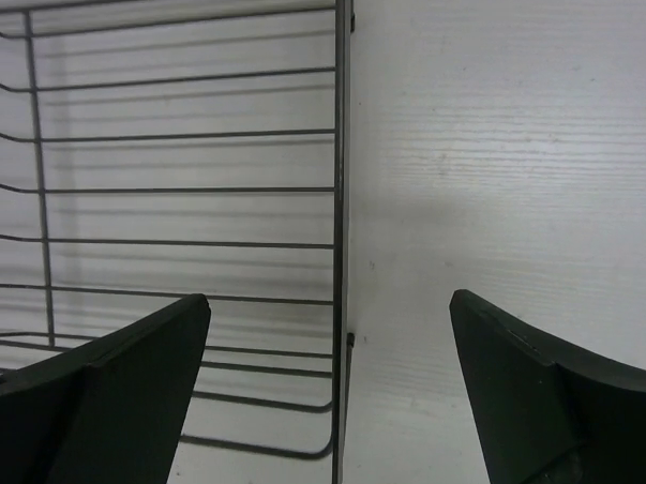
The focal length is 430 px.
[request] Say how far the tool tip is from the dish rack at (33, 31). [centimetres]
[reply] 28.8
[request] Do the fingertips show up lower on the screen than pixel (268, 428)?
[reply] no
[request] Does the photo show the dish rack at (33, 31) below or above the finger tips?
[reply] above
